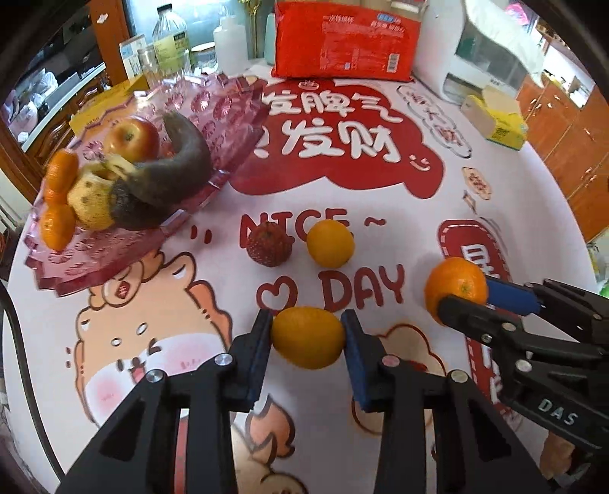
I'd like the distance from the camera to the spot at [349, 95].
It's 0.297m away.
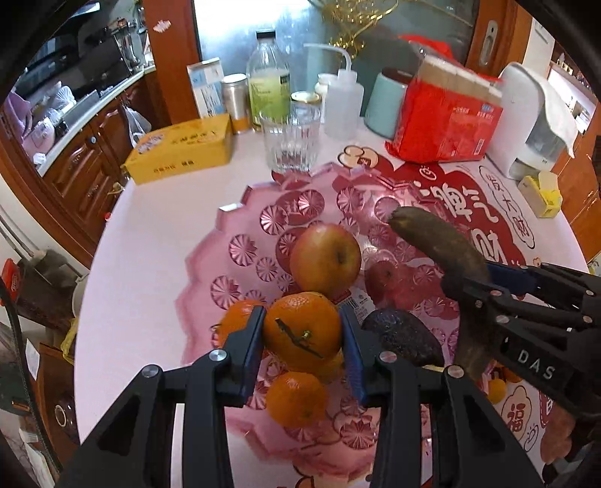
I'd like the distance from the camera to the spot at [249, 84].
It's 0.294m away.
